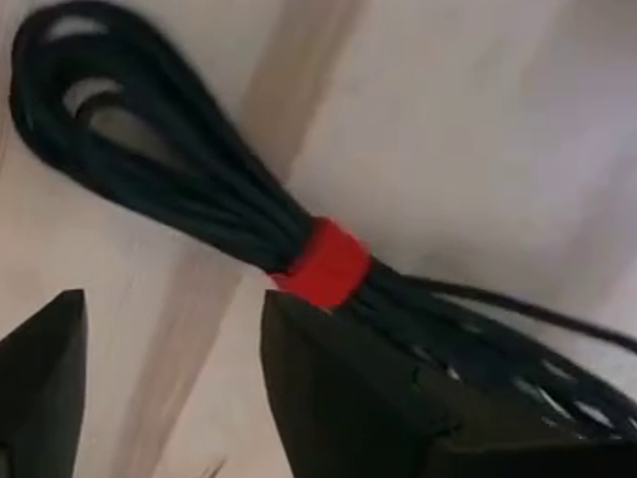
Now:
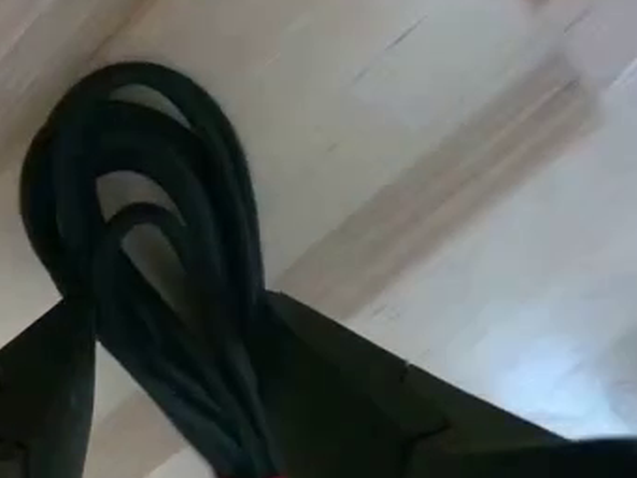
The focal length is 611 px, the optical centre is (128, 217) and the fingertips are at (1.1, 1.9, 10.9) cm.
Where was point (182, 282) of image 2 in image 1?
[163, 144]
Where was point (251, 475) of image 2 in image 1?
[287, 257]
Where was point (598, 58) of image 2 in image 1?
out of view
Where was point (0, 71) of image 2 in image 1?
out of view
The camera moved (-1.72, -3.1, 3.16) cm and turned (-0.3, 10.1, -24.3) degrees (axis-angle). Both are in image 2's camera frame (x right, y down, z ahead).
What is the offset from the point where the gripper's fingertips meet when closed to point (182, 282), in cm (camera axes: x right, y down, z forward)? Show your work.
Same point in image 1: (163, 144)
Lens distortion: small
With the camera's turn undone = (163, 144) rotated by (0.3, -10.1, 24.3) degrees = (86, 139)
Parallax in y = 139 − 282 = -143 px
Pixels from centre = 139 − 217 = -78 px
Depth = (focal length × move down − pixels from centre × move ahead) ÷ parallax = (611 × (-3.1) − (-78) × 3.16) ÷ (-143) = (-1894.1 − (-246.48)) ÷ (-143) = -1647.62 ÷ (-143) = 11.5 cm
Right of the camera = (x − centre x) × depth ÷ focal length = (182 − 128) × 11.5 ÷ 611 = 1.0 cm
Down from the camera = (y − centre y) × depth ÷ focal length = (282 − 217) × 11.5 ÷ 611 = 1.2 cm
From the fingertips = (right, down, depth) − fingertips = (1.0, 1.2, 11.5) − (1.1, 1.9, 10.9) = (-0.1, -0.7, 0.6) cm
Would closing now pinch that exact spot? maybe
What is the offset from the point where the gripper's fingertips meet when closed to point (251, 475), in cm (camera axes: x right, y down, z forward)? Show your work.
Same point in image 1: (287, 257)
Lens distortion: small
With the camera's turn undone = (287, 257) rotated by (0.3, -10.1, 24.3) degrees = (150, 291)
Parallax in y = 291 − 475 = -184 px
Pixels from centre = 291 − 217 = 74 px
Depth = (focal length × move down − pixels from centre × move ahead) ÷ parallax = (611 × (-3.1) − 74 × 3.16) ÷ (-184) = (-1894.1 − 233.84) ÷ (-184) = -2127.94 ÷ (-184) = 11.6 cm
Right of the camera = (x − centre x) × depth ÷ focal length = (251 − 128) × 11.6 ÷ 611 = 2.3 cm
Down from the camera = (y − centre y) × depth ÷ focal length = (475 − 217) × 11.6 ÷ 611 = 4.9 cm
From the fingertips = (right, down, depth) − fingertips = (2.3, 4.9, 11.6) − (1.1, 1.9, 10.9) = (1.2, 3.0, 0.7) cm
Would closing now pinch that exact spot? no
